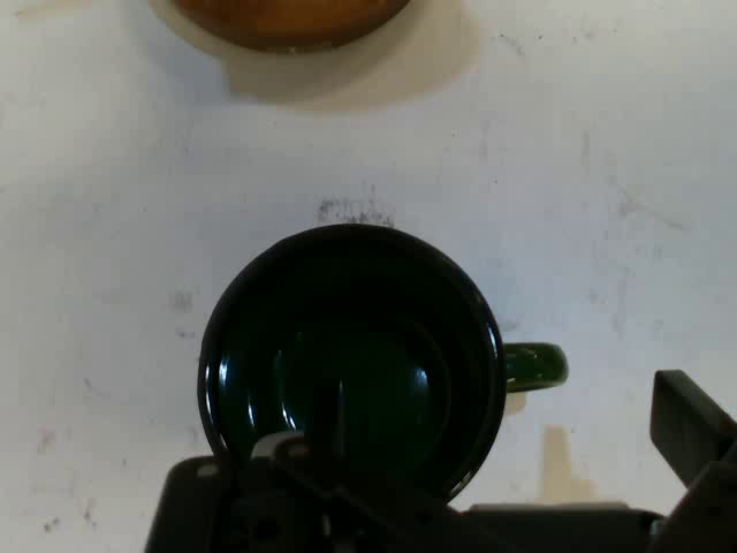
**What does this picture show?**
It shows an overhead view of a green mug on a marked white surface, with a black gripper in front of it and part of a brown object at the top.

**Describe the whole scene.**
A dark green mug sits on a scuffed white surface, seen from above with its handle pointing right. Black gripper parts reach in from the bottom of the picture, partly covering the mug. The edge of a shiny brown-orange object shows at the top.

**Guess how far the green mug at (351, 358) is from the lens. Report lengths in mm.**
About 240 millimeters.

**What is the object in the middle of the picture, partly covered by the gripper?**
It is a dark green mug.

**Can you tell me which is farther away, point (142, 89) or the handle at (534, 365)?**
Point (142, 89) is further away.

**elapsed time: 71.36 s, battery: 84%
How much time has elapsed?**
71.36 s

